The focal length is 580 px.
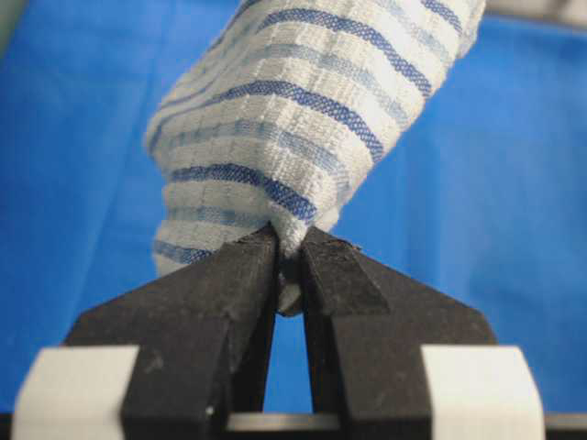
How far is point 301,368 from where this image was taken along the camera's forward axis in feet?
1.550

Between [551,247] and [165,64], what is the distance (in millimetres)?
434

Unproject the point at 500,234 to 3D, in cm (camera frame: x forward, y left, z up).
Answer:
(55.6, -20.7, -1.8)

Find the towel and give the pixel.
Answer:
(294, 127)

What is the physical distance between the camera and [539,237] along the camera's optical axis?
558 mm

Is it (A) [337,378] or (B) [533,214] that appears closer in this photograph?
(A) [337,378]

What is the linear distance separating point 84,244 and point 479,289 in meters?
0.355

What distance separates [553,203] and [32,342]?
1.635 ft

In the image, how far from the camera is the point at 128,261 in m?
0.511

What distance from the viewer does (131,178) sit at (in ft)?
1.824

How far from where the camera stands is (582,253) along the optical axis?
556 mm

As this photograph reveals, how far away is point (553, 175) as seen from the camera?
600mm

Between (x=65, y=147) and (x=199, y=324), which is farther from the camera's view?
(x=65, y=147)

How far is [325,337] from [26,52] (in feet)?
2.032

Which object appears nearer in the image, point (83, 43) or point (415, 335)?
point (415, 335)

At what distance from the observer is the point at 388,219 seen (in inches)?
21.82

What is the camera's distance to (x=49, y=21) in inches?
25.03

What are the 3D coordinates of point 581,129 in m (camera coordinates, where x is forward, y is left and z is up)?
(0.634, -0.325, 0.094)
